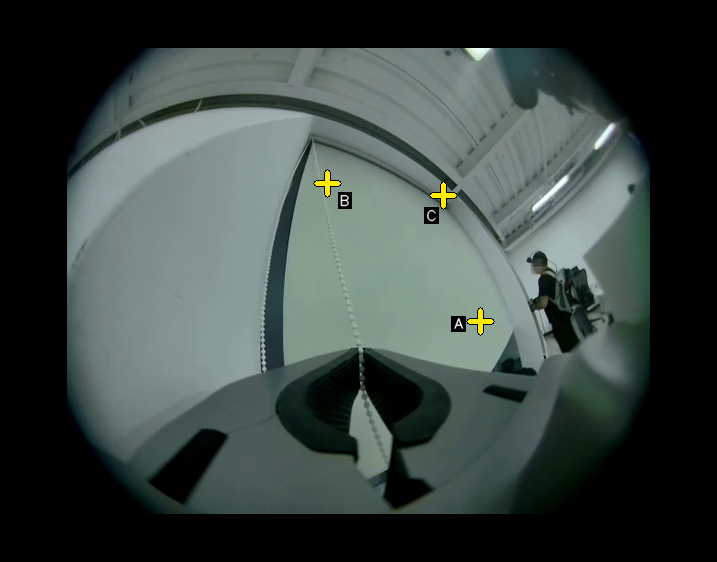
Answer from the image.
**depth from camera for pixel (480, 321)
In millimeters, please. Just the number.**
475

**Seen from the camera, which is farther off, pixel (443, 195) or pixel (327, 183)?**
pixel (443, 195)

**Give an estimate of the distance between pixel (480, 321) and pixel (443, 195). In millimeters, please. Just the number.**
1256

